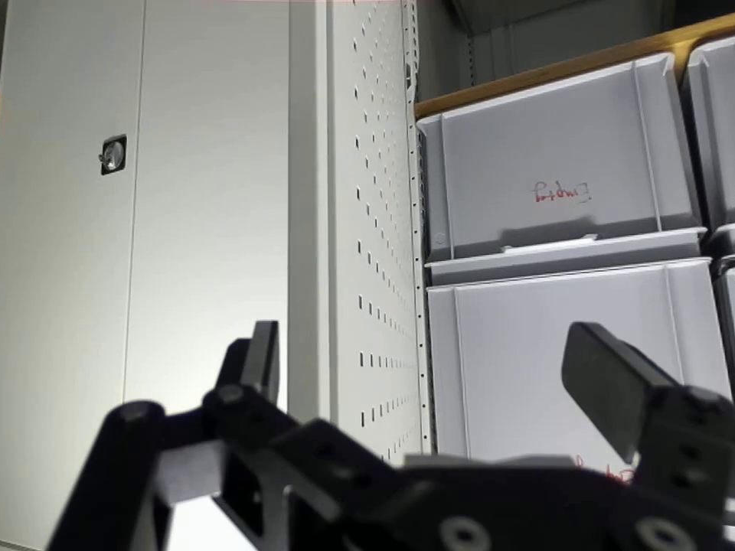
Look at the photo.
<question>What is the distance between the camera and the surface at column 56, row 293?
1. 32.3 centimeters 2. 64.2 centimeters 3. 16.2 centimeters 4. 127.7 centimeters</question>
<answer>4. 127.7 centimeters</answer>
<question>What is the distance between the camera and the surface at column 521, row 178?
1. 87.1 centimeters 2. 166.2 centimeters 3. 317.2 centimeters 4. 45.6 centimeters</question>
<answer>1. 87.1 centimeters</answer>
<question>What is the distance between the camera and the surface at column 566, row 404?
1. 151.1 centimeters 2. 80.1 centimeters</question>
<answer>2. 80.1 centimeters</answer>
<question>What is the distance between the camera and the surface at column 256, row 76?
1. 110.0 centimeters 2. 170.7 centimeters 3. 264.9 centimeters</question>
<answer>1. 110.0 centimeters</answer>
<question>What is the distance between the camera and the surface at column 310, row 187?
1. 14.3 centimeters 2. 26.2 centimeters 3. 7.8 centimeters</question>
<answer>2. 26.2 centimeters</answer>
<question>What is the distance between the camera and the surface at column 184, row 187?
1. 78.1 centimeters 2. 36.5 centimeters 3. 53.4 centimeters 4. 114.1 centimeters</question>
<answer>4. 114.1 centimeters</answer>
